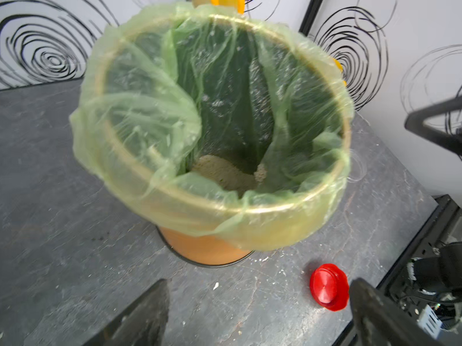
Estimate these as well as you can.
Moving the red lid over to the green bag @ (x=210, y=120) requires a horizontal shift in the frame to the left.
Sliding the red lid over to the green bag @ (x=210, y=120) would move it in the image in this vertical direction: up.
